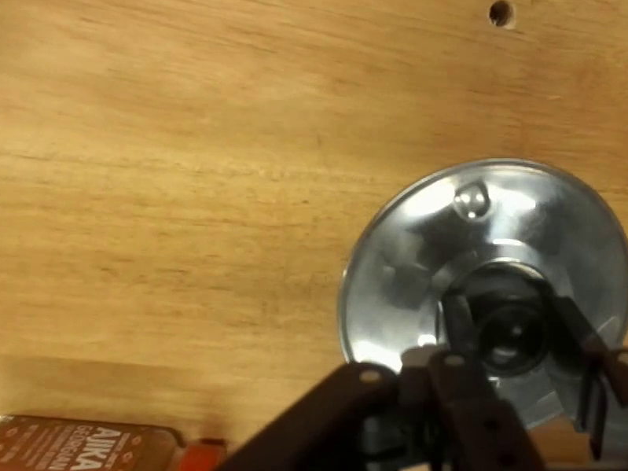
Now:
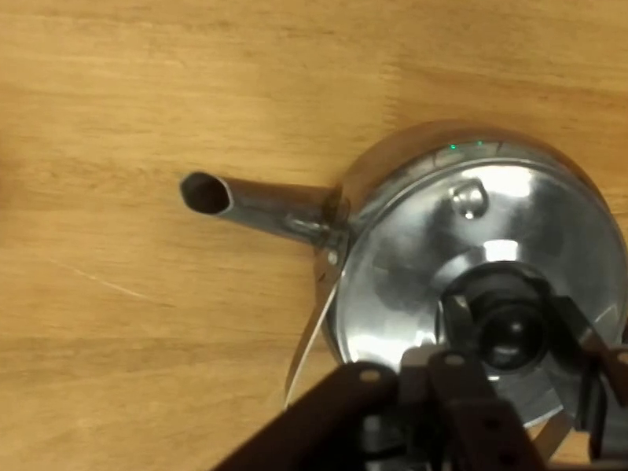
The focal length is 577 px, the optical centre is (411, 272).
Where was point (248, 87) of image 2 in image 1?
hidden
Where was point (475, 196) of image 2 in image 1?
moved
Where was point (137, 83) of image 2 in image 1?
hidden
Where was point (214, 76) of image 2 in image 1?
hidden
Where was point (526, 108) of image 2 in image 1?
out of view
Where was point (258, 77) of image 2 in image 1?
hidden
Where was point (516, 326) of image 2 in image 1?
moved
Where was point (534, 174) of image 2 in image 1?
moved
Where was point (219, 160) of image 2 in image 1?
hidden
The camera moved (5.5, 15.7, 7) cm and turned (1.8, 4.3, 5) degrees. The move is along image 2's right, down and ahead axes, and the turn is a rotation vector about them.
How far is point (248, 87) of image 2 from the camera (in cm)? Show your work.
Match in image 1: hidden, so can't triangulate
Estimated depth ≈ 22.3 cm
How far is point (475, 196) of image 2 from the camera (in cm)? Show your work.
Match in image 1: it moved, so can't triangulate
Estimated depth ≈ 16.7 cm
